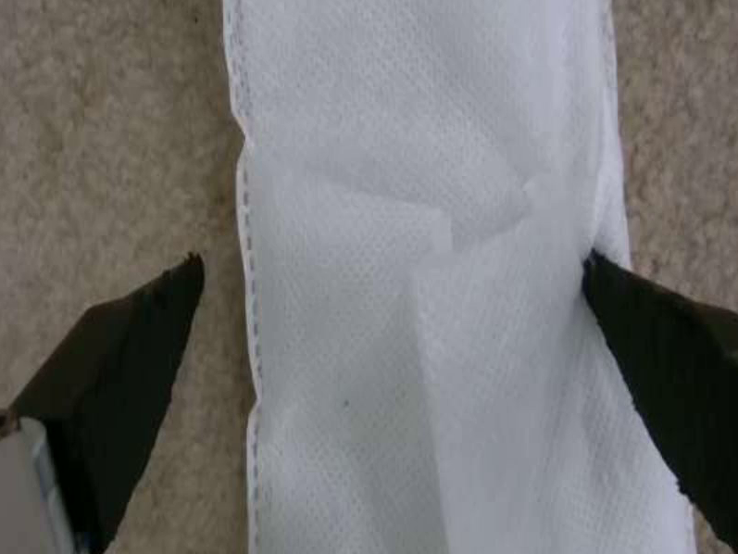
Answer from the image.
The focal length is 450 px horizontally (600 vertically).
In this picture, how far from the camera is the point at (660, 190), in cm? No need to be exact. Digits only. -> 13
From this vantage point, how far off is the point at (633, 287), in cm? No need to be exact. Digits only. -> 10
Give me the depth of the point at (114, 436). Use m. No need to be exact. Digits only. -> 0.08
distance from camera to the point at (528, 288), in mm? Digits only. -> 124
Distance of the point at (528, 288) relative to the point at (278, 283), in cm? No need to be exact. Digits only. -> 7
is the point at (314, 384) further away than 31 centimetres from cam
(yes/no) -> no
